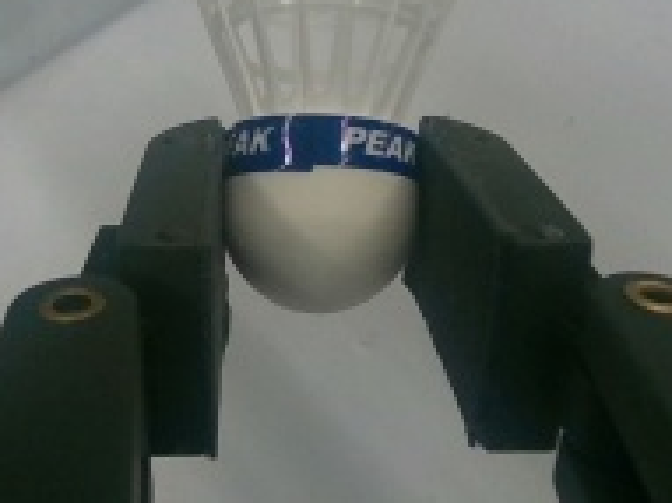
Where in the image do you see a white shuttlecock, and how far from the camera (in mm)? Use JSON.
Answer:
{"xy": [321, 5], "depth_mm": 96}

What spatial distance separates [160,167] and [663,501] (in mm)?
63

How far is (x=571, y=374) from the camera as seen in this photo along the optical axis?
0.08 metres

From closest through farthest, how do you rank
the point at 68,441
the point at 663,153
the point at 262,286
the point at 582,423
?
the point at 68,441, the point at 582,423, the point at 262,286, the point at 663,153

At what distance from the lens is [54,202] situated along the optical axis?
7.34 inches

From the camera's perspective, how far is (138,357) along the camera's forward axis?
66mm

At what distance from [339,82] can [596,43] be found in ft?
0.46

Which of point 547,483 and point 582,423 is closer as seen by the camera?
point 582,423

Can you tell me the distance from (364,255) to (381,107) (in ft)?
0.07

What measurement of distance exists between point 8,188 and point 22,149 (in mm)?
12

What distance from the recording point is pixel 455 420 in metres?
0.17

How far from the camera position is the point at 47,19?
21.1 centimetres

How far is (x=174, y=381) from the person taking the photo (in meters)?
0.08

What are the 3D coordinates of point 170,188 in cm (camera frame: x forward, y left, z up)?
(8.7, 1.9, 0.7)

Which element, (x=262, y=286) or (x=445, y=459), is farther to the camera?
(x=445, y=459)

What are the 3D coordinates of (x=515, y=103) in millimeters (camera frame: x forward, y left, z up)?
(204, -47, 39)

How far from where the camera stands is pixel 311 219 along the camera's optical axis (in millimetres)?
97

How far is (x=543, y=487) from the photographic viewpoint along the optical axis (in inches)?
6.30
